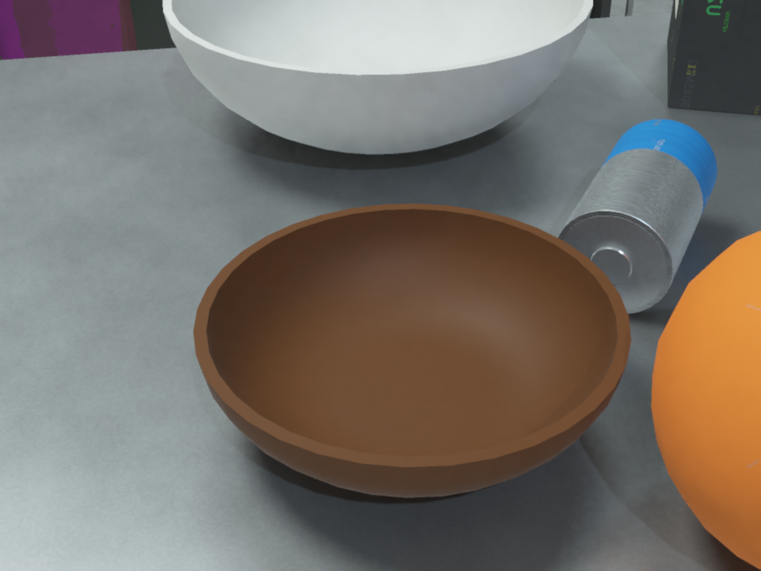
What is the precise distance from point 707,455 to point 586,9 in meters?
0.21

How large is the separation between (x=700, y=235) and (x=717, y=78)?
0.306 feet

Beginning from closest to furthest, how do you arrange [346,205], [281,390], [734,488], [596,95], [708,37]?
1. [734,488]
2. [281,390]
3. [346,205]
4. [708,37]
5. [596,95]

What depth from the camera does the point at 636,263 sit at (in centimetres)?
27.8

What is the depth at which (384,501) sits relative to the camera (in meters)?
0.23

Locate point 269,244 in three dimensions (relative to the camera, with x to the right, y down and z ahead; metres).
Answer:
(-0.029, -0.011, 0.270)

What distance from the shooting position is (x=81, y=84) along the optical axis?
424mm

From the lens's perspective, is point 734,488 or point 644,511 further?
point 644,511

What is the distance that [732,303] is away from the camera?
0.626ft

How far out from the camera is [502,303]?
0.911ft

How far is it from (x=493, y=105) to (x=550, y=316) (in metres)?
0.09

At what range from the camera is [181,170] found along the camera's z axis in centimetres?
36.2

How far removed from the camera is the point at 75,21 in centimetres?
254.7

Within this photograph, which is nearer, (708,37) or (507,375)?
(507,375)

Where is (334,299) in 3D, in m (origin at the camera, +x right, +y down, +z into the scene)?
(-0.013, 0.004, 0.281)

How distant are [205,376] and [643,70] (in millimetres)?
274

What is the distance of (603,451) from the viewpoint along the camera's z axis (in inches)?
9.66
